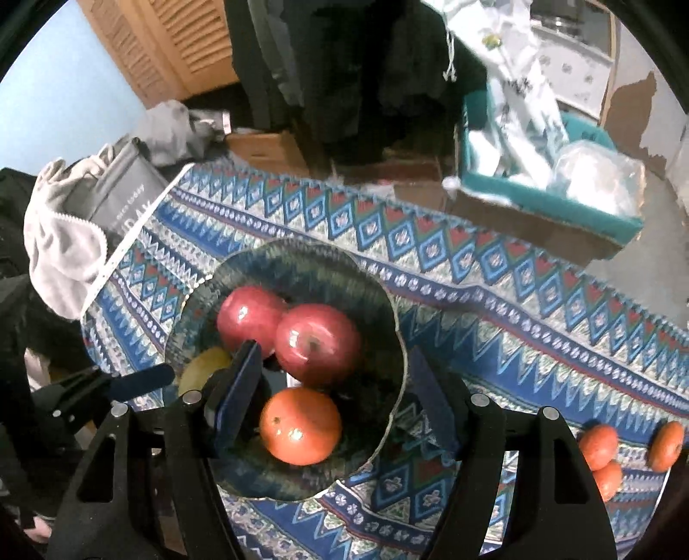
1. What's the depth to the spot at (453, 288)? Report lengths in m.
Roughly 0.229 meters from the viewpoint.
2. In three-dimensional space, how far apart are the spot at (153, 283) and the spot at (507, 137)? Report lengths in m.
Around 0.602 meters.
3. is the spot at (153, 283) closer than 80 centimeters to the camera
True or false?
true
